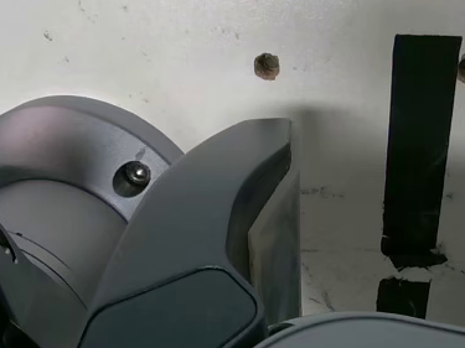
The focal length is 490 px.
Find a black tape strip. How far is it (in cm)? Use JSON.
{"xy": [424, 60], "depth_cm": 14.9}
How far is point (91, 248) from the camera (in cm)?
16.1
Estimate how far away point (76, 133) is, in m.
0.17
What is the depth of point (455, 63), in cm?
14.8
